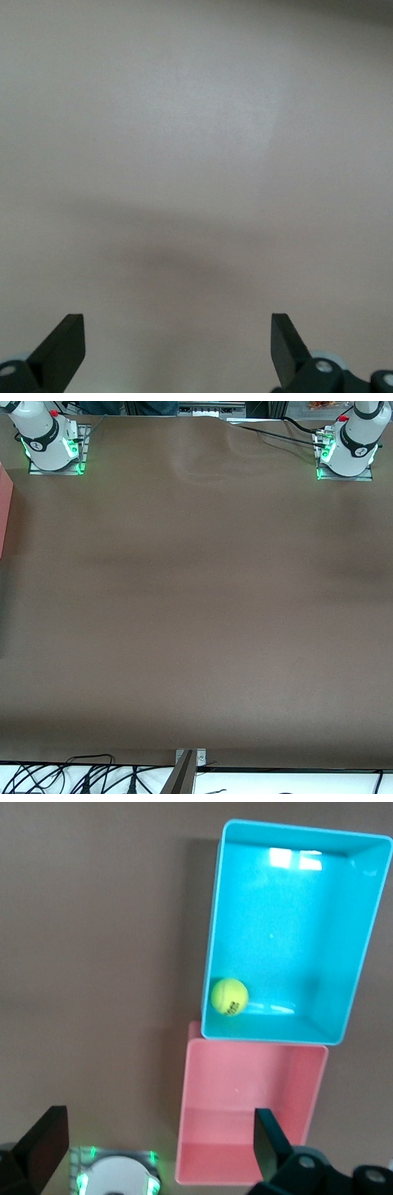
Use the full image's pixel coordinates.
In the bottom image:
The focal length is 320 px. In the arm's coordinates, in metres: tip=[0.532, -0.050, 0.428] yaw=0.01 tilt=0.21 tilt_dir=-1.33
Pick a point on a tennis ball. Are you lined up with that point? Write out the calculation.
Tennis ball: at (229, 997)
Where the gripper would land: (164, 959)
Error right in the image ≈ 0.109 m
Error up in the image ≈ -0.059 m
Image right, in the arm's axes = (cos(yaw), sin(yaw)) = (cos(0.01), sin(0.01)) = (1.000, 0.010)
Image up, in the arm's axes = (-sin(yaw), cos(yaw)) = (-0.010, 1.000)
Move = error right × image right + error up × image up = 0.109 × (1.000, 0.010) + (-0.059) × (-0.010, 1.000) = (0.110, -0.058) m
Goal = tip + move = (0.532, -0.050) + (0.110, -0.058) = (0.642, -0.108) m
Distance to move = √(0.110² + (-0.058)²) = 0.124 m
Lined up (within 0.02 m)? 0.124 ≥ 0.02, so no
